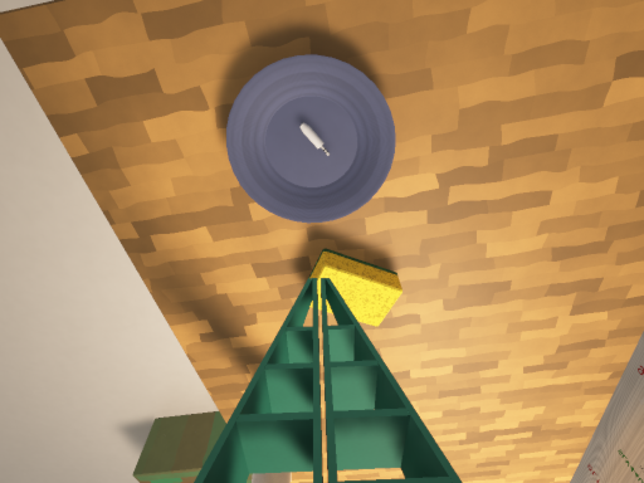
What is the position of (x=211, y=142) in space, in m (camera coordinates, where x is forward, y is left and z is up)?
(0.382, 0.122, 0.109)

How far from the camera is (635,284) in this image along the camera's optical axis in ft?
1.654

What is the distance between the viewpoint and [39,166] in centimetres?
133.5

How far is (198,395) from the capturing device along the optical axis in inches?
84.71

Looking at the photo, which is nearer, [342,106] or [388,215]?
[342,106]

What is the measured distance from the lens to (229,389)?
62.6 centimetres

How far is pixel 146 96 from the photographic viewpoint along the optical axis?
0.355 meters

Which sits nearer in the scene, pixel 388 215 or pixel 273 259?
pixel 388 215

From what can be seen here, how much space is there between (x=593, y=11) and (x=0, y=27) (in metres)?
0.551

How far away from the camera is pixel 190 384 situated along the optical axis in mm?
2088

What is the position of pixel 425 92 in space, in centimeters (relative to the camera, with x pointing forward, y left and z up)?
(35.7, -10.7, 15.4)

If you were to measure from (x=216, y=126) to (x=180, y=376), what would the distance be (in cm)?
204.8

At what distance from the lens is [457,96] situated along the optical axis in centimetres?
35.9

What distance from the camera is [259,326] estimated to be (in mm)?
539

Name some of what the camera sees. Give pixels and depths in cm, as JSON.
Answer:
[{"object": "plate", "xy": [289, 154], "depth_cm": 38.6}, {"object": "sponge", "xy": [359, 286], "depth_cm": 44.6}, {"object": "plug", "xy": [313, 137], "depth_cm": 36.7}]

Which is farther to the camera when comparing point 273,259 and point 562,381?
point 562,381

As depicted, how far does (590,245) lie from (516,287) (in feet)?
0.350

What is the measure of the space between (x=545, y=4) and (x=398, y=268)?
32.0cm
